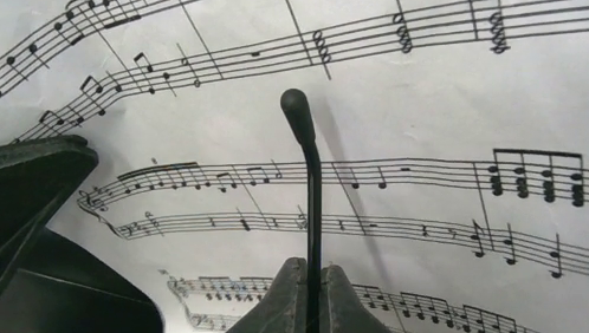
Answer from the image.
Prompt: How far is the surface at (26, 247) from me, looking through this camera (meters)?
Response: 0.166 m

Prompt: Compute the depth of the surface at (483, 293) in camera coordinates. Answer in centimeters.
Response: 13.0 cm

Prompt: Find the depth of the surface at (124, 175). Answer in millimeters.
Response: 164 mm

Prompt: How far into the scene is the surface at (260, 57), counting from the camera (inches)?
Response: 4.7 in

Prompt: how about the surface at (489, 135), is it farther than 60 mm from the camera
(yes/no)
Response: Yes

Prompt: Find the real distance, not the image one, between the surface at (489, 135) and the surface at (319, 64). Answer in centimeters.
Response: 3.9 cm

